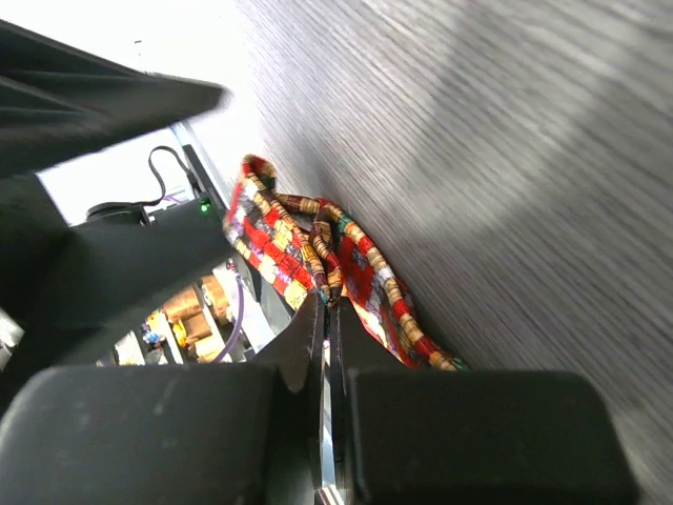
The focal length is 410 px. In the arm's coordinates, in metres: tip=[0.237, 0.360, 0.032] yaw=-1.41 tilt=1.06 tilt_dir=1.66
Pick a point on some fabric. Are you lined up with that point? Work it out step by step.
Fabric: at (300, 237)
Where the gripper would land if it went straight down: (354, 291)
Gap right in the image ≈ -0.016 m
Gap up in the image ≈ 0.021 m
Image right, in the arm's axes = (cos(yaw), sin(yaw)) = (cos(-1.41), sin(-1.41)) = (0.160, -0.987)
Image up, in the arm's axes = (-sin(yaw), cos(yaw)) = (0.987, 0.160)
Move = gap right × image right + gap up × image up = -0.016 × (0.160, -0.987) + 0.021 × (0.987, 0.160) = (0.018, 0.019) m
Goal = tip + move = (0.237, 0.360) + (0.018, 0.019) = (0.255, 0.379) m
Length of the move = √(0.018² + 0.019²) = 0.026 m
Lined up (within 0.02 m)? 0.026 ≥ 0.02, so no
